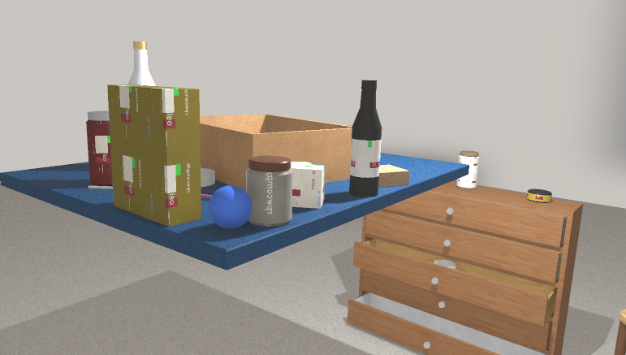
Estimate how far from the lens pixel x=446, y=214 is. 1962mm
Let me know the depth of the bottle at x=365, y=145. 957mm
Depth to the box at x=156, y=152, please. 748mm
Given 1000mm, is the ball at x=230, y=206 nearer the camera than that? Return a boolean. true
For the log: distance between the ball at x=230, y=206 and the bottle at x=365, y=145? 345mm
